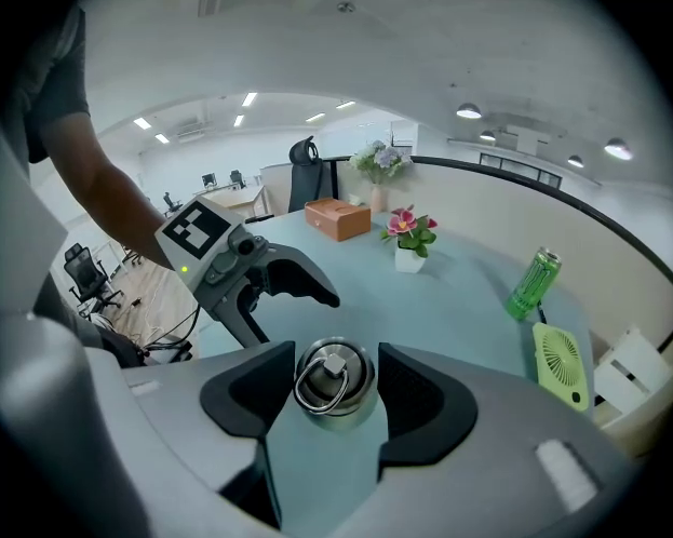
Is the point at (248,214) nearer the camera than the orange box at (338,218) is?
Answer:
No
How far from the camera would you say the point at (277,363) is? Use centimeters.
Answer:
7.4 cm
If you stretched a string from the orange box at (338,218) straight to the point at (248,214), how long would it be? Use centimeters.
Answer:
116.4 cm
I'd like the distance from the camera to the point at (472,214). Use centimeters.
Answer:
47.4 cm
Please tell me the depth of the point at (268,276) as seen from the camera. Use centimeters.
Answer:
19.2 cm
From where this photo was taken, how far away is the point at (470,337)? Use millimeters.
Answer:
228 mm
